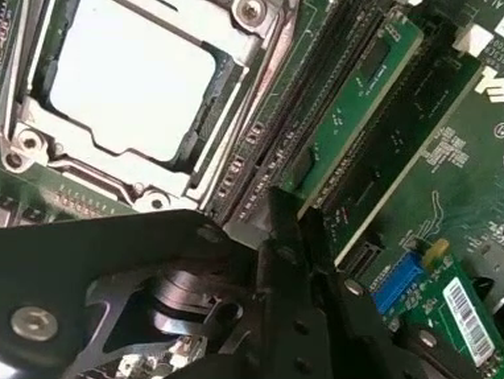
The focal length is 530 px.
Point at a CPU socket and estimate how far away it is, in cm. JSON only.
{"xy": [151, 56], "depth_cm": 15.5}
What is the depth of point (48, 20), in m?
0.15
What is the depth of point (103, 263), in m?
0.09
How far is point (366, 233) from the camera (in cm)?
18.5
